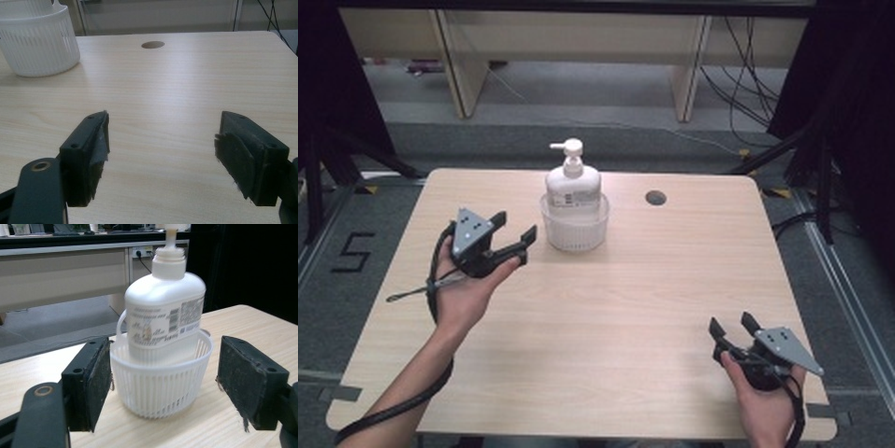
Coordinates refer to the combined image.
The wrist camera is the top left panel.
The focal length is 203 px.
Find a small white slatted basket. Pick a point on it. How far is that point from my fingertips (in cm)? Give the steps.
Where the fingertips would meet: pixel (161, 123), depth ≈ 11.2 cm
Small white slatted basket: pixel (34, 44), depth ≈ 31.1 cm
Forward = object depth - fingertip depth = 31.1 - 11.2 = 19.9 cm
Right of the fingertips ≈ -18.0 cm
Down from the fingertips ≈ -11.1 cm
Distance = √(forward² + right² + down²) = √(19.9² + (-18.0)² + (-11.1)²) = 29.0 cm
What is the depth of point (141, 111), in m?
0.241
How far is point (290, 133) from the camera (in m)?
0.190
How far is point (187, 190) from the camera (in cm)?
15.4
